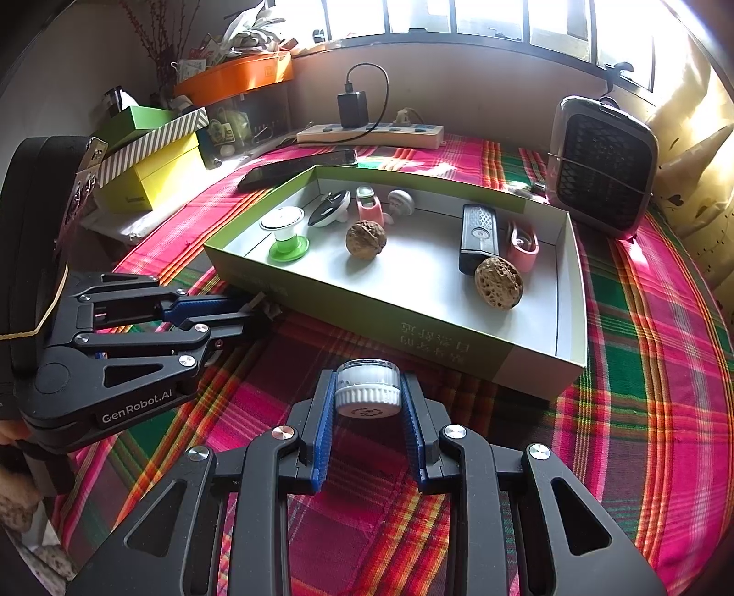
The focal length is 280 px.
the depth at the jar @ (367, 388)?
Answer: The jar @ (367, 388) sits about 10.3 cm away.
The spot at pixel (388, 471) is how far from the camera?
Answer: 11.0 cm.
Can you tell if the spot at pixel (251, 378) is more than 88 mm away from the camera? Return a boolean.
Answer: true
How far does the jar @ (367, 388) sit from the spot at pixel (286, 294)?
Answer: Roughly 8.5 cm in a straight line.
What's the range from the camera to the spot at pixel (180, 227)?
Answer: About 29.1 cm.
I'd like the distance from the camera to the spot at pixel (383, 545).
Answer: 8.7 cm or so.
